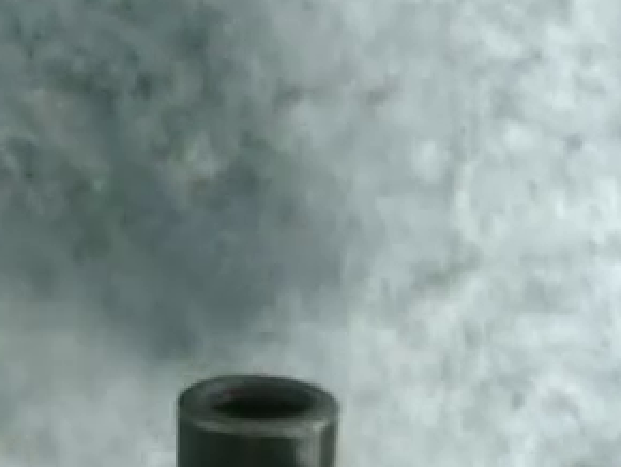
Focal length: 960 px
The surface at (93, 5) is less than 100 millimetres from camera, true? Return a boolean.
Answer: false
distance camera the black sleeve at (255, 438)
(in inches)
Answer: approx. 4.1 inches
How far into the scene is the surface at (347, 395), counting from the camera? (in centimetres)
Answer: approx. 17.1 centimetres
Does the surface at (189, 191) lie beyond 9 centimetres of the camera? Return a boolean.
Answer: true
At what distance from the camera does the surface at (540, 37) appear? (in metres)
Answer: approx. 0.188 metres
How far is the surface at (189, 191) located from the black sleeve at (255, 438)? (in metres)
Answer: approx. 0.072 metres
